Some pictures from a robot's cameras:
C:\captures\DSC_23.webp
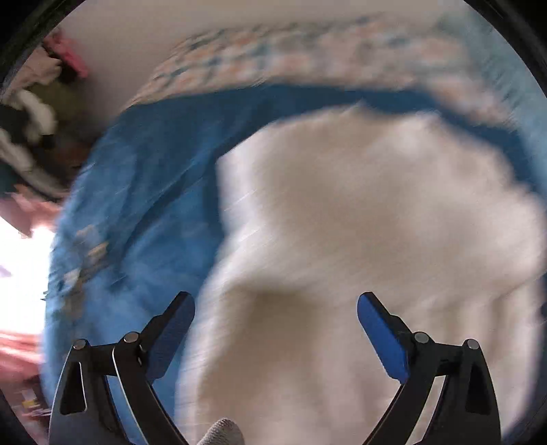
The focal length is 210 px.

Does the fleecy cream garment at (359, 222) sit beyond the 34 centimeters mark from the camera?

No.

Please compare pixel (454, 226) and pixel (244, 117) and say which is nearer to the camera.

Pixel (454, 226).

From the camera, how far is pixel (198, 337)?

16 centimeters.

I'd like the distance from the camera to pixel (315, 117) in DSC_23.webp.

26 centimeters.

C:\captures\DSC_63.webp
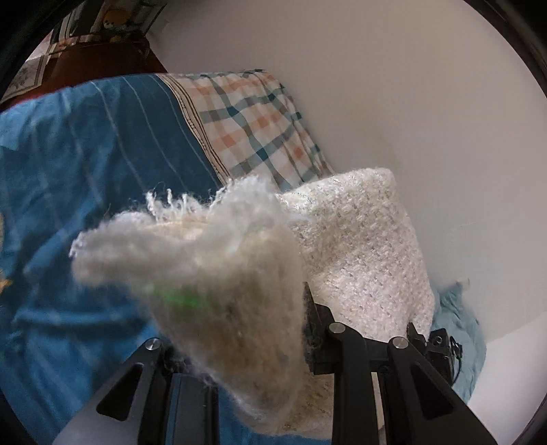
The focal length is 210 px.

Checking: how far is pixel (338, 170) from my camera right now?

83 centimeters.

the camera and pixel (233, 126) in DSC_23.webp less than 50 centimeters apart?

Yes.

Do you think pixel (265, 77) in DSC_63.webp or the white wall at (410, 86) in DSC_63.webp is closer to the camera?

The white wall at (410, 86) in DSC_63.webp.

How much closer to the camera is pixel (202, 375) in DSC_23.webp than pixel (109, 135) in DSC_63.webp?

6 centimeters.

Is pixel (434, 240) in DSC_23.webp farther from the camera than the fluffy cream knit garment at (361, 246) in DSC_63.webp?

Yes.

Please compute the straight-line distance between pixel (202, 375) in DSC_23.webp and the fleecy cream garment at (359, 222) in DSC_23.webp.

22 centimeters.

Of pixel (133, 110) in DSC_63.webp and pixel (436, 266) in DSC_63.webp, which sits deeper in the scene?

Pixel (436, 266) in DSC_63.webp.

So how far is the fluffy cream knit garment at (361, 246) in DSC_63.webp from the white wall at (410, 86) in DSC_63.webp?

79 centimeters.

